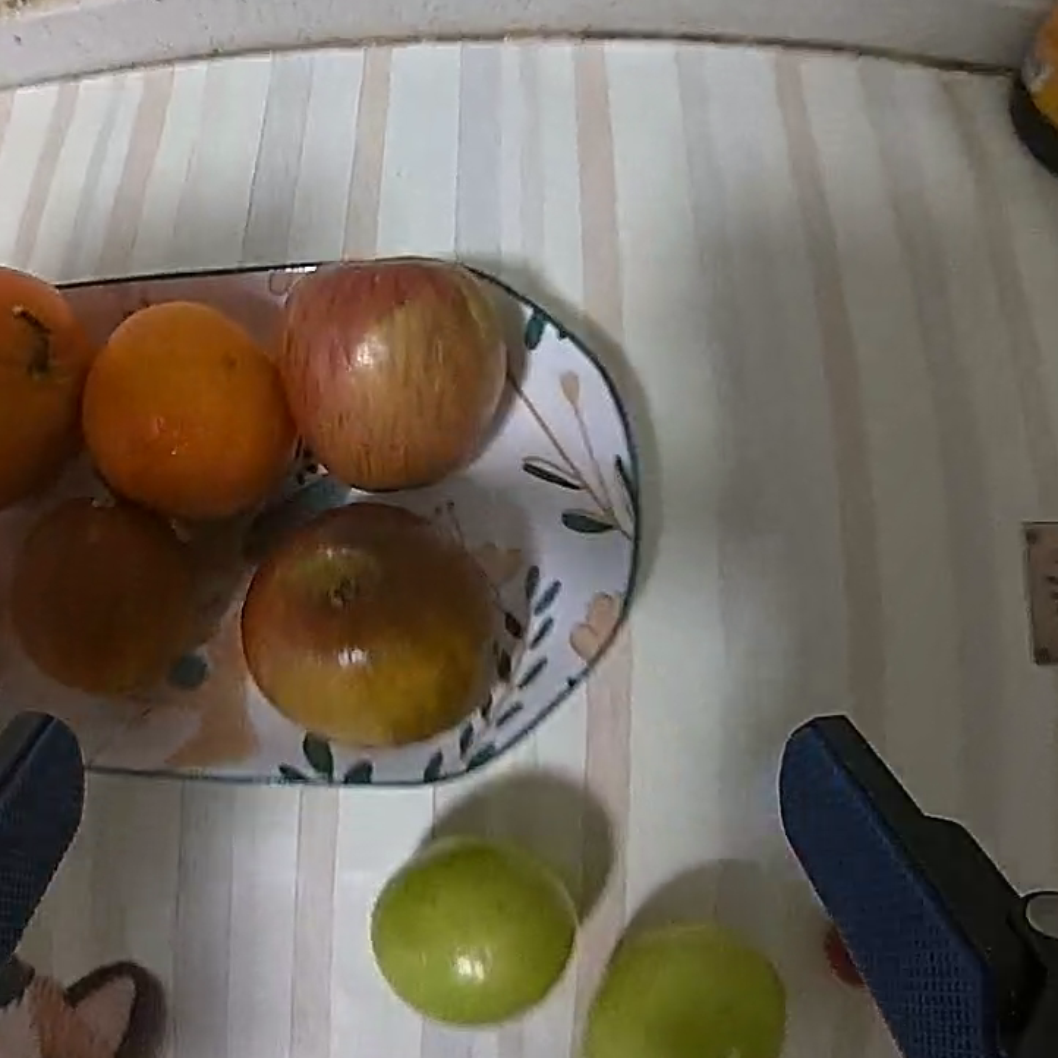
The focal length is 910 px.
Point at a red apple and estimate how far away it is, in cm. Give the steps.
Position in the image: (389, 352)
Edges: (394, 260), (394, 488)
Size in the image = 488 − 260 = 228 px
Physical size ≈ 5.9 cm
Distance = focal length × physical size ÷ size in the image = 910 × 5.9 ÷ 228 = 23.5 cm
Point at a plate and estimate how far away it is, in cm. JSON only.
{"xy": [544, 503], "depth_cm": 26.4}
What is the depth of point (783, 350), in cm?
28.4
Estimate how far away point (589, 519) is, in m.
0.253
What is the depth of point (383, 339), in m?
0.219
